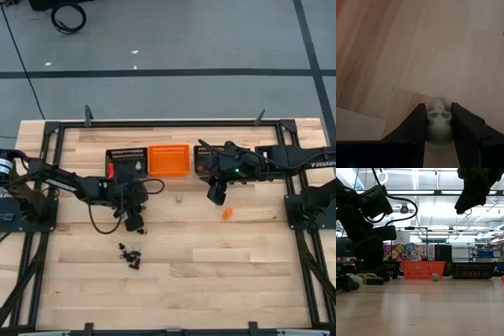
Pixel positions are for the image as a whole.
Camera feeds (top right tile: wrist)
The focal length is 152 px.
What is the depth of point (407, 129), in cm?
6.7
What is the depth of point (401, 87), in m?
0.11
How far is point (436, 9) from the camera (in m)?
0.13
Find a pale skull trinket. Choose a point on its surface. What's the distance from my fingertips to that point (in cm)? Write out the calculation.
Where the fingertips would meet: pixel (441, 111), depth: about 11.0 cm
Pale skull trinket: pixel (439, 123), depth: about 9.0 cm
Ahead = object depth - fingertip depth = 9.0 - 11.0 = -2.0 cm
Right of the fingertips: about -0.3 cm
Down from the fingertips: about 0.4 cm
Distance = sqrt(ahead^2 + right^2 + down^2) = sqrt((-2.0)^2 + (-0.3)^2 + 0.4^2) = 2.1 cm
